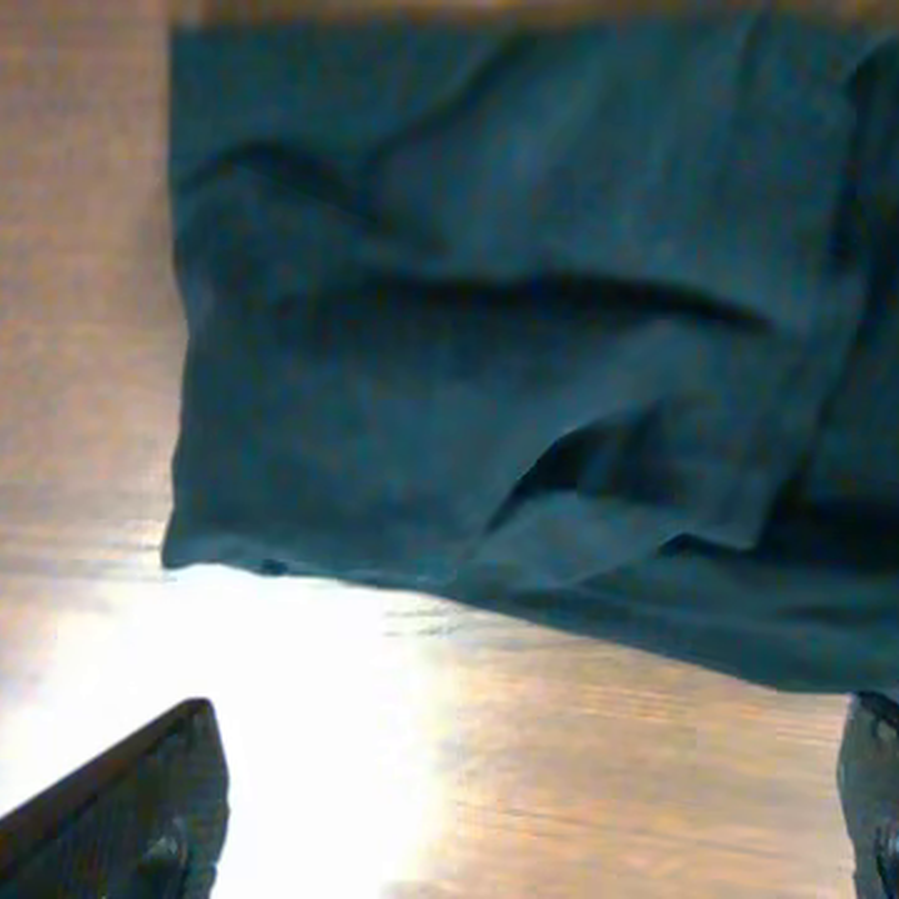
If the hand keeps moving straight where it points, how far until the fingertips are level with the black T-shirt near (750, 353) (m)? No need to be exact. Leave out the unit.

0.12

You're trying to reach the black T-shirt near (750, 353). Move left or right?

right

